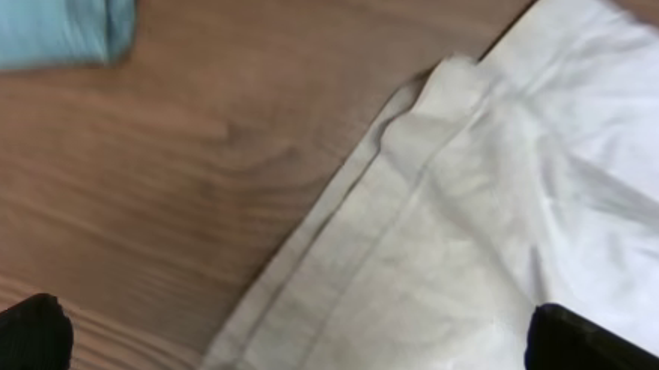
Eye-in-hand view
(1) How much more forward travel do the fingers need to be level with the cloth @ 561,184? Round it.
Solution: 15 cm.
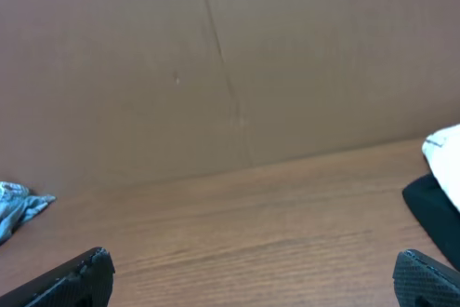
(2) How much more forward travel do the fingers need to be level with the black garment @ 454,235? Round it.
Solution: 19 cm.
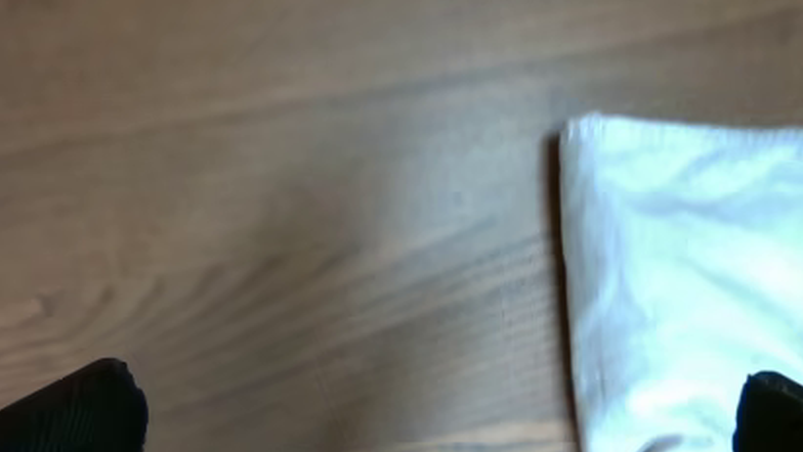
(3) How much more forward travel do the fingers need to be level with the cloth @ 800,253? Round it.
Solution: 26 cm.
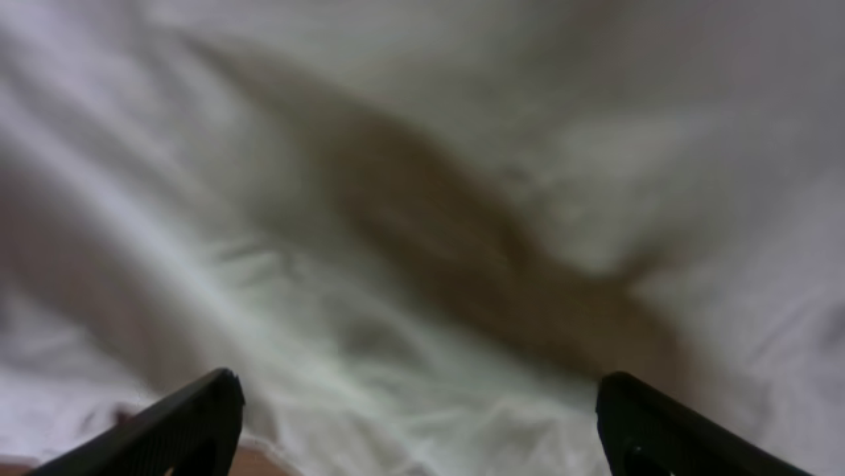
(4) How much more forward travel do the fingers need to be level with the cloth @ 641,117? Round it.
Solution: 3 cm.
